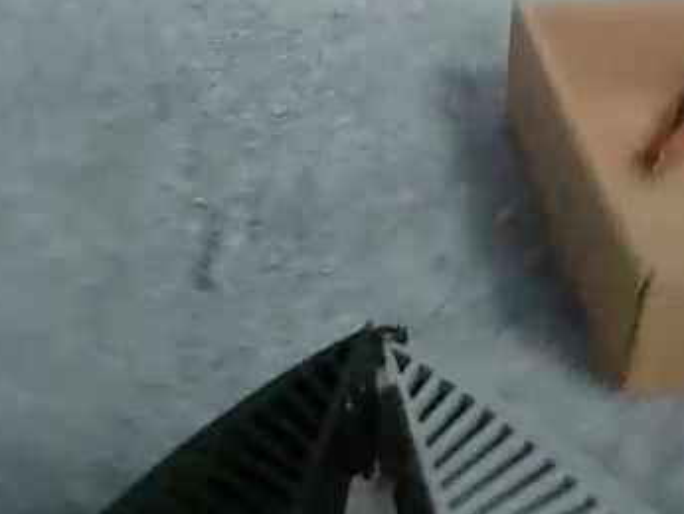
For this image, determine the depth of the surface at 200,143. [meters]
0.362 meters
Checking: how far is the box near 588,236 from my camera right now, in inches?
10.6 inches
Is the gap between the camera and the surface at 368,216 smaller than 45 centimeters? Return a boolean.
true
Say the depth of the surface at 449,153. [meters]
0.349 meters
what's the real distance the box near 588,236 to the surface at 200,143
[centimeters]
16.6 centimeters
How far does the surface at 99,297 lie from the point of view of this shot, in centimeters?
30.2 centimeters
